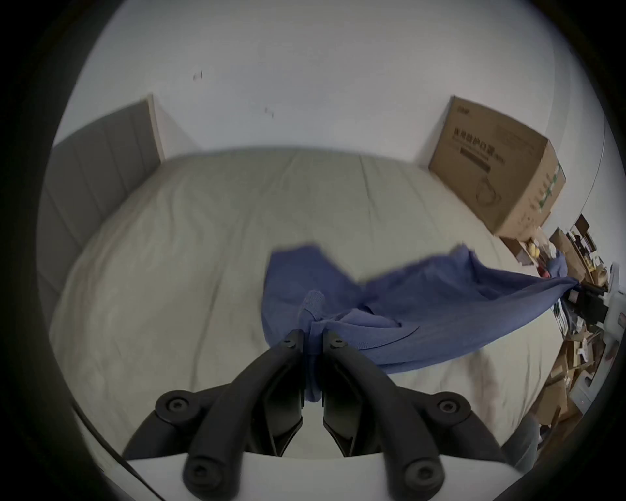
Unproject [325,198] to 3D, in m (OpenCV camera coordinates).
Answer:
(0.030, -0.133, 0.455)

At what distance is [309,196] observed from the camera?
1.487ft

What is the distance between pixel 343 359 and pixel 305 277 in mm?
216

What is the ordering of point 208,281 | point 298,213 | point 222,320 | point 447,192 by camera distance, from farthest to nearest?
point 447,192 > point 298,213 > point 208,281 > point 222,320

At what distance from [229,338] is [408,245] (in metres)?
0.392

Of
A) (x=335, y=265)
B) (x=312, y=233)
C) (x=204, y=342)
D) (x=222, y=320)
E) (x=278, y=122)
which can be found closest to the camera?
(x=204, y=342)

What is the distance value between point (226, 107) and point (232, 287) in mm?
842

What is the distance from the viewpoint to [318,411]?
173 mm

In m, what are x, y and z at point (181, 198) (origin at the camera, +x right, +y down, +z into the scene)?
(-0.355, -0.141, 0.402)

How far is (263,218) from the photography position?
1.252ft

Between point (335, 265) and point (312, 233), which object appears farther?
point (312, 233)

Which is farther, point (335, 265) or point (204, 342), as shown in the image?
point (335, 265)

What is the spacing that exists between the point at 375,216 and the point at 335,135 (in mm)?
602

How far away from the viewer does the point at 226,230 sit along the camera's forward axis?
345 millimetres

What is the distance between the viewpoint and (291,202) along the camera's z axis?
42.8cm

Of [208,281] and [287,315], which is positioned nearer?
[287,315]

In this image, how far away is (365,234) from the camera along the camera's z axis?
388mm

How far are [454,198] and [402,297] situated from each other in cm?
66.3

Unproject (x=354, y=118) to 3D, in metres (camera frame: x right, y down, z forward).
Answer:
(0.199, -0.635, 0.728)

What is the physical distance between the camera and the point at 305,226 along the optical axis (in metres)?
0.379

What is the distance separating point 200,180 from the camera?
463 millimetres

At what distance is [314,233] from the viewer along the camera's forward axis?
36.9 centimetres

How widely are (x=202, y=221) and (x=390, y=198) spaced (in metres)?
0.504
